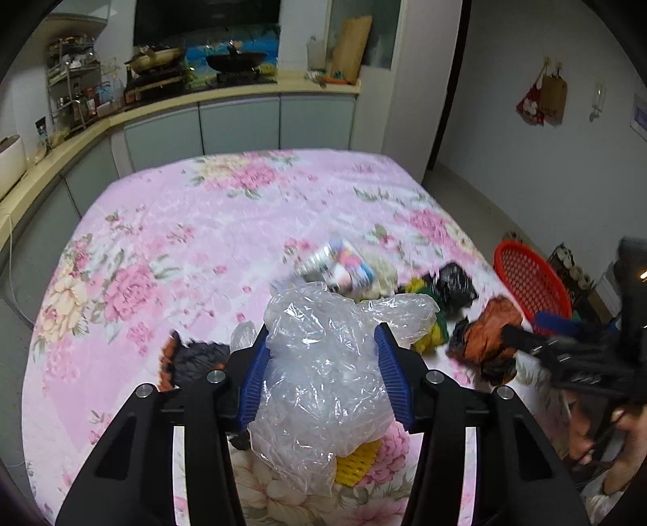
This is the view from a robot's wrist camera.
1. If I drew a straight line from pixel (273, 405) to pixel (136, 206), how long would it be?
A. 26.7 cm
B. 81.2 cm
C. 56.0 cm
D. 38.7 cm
D. 38.7 cm
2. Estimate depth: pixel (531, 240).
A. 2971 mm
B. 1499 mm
B. 1499 mm
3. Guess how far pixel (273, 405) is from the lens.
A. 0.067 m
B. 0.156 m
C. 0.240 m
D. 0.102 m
D. 0.102 m
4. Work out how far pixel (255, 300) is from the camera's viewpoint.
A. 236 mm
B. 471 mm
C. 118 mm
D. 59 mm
A. 236 mm
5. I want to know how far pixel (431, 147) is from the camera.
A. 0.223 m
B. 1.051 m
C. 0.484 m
B. 1.051 m
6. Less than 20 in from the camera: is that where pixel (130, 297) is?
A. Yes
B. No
A. Yes
